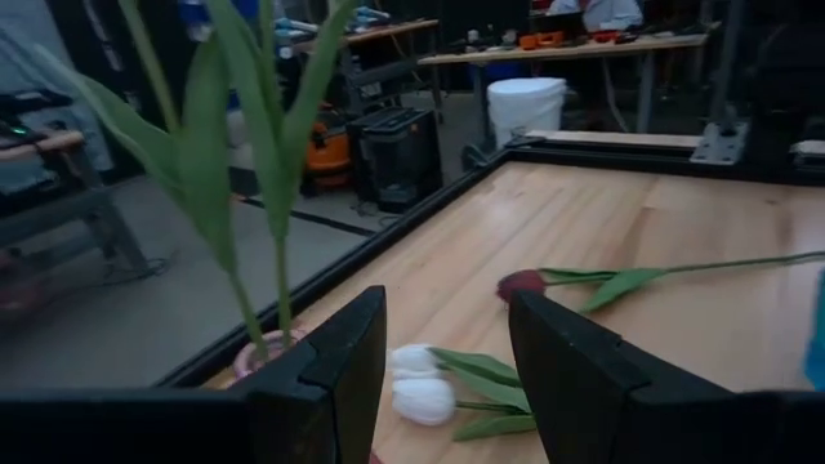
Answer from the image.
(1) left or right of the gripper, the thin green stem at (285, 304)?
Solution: Left
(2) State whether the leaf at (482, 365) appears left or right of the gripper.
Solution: Right
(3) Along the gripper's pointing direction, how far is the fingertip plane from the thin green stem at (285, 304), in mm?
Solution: 67 mm
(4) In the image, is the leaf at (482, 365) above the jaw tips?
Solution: No
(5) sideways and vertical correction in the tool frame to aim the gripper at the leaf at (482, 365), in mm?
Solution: 42 mm right and 151 mm down
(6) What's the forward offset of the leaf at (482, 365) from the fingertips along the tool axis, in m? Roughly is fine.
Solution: 0.18 m
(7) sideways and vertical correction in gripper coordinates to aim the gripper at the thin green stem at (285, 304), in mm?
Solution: 68 mm left and 37 mm down
